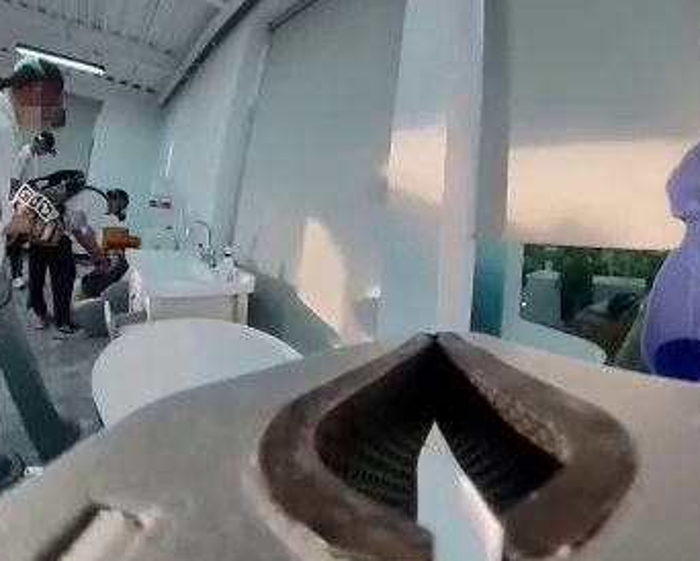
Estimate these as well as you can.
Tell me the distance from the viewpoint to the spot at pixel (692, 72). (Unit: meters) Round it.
0.33 m

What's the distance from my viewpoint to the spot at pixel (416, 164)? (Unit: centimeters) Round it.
81 cm

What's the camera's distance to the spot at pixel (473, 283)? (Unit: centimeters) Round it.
102 cm

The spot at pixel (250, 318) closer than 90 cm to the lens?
nope

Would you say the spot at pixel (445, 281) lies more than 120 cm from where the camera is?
nope

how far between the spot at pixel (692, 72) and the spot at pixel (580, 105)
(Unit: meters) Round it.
0.32 m

